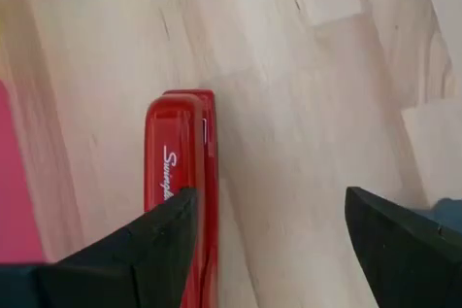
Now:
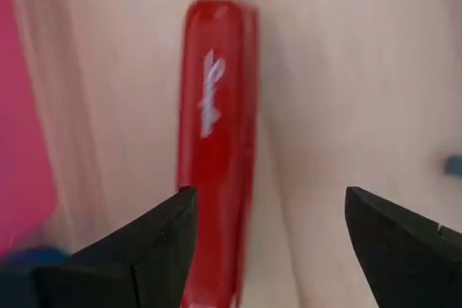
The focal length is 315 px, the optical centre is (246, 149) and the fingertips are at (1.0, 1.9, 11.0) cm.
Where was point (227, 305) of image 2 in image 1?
out of view
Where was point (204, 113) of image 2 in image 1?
[164, 192]
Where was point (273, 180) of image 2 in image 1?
[237, 236]
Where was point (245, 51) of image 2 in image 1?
[196, 139]
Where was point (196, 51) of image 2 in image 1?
[156, 142]
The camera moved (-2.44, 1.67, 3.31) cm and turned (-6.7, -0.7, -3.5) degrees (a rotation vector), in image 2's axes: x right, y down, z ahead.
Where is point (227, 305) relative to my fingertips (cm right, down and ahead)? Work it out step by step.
Match in image 1: out of view, so can't triangulate
Depth ≈ 16.5 cm
Right of the camera = (x - centre x) × depth / focal length = (227 - 246) × 16.5 / 315 = -1.0 cm
Down from the camera = (y - centre y) × depth / focal length = (305 - 149) × 16.5 / 315 = 8.2 cm
Offset = (right, down, depth) - fingertips = (-1.0, 8.2, 16.5) - (1.0, 1.9, 11.0) = (-2.0, 6.3, 5.5) cm
Is that point where the fingertips would close? no
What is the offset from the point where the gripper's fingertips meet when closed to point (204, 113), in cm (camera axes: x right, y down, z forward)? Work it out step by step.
Match in image 1: (164, 192)
Lens distortion: small
With the camera's turn undone = (164, 192) rotated by (6.7, 0.7, 3.5) degrees = (167, 150)
Disparity in x = 167 - 204 = -37 px
Pixels from centre = 167 - 246 = -79 px
Depth = (focal length × move right - pixels from centre × move ahead) / disparity = (315 × (-2.44) - (-79) × 3.31) / (-37) = (-768.6 - (-261.49)) / (-37) = -507.11 / (-37) = 13.7 cm
Right of the camera = (x - centre x) × depth / focal length = (204 - 246) × 13.7 / 315 = -1.8 cm
Down from the camera = (y - centre y) × depth / focal length = (113 - 149) × 13.7 / 315 = -1.6 cm
Offset = (right, down, depth) - fingertips = (-1.8, -1.6, 13.7) - (1.0, 1.9, 11.0) = (-2.8, -3.5, 2.7) cm
Is that point where the fingertips would close? no
